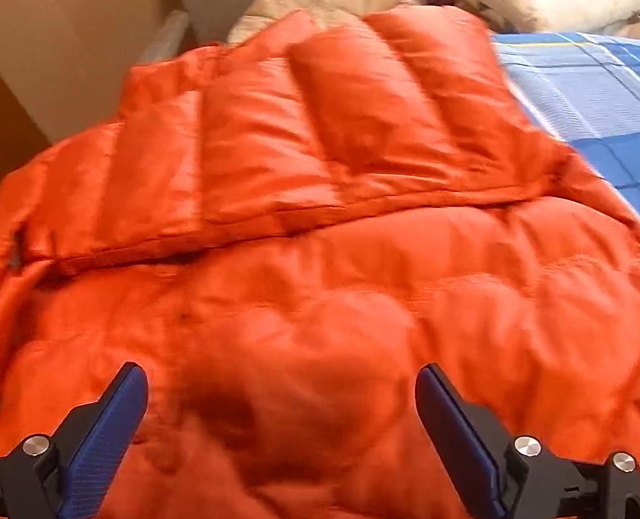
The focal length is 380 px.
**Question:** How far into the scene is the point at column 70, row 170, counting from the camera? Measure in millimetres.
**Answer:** Looks like 230 mm.

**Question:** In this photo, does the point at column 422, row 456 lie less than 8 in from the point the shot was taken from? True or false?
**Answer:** true

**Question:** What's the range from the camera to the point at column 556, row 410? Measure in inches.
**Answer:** The depth is 4.2 in.

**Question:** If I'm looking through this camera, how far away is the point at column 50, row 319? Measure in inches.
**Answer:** Its depth is about 6.9 in.

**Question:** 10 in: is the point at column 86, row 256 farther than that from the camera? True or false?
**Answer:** false

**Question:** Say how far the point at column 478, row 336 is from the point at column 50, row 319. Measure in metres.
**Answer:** Estimated: 0.219 m.

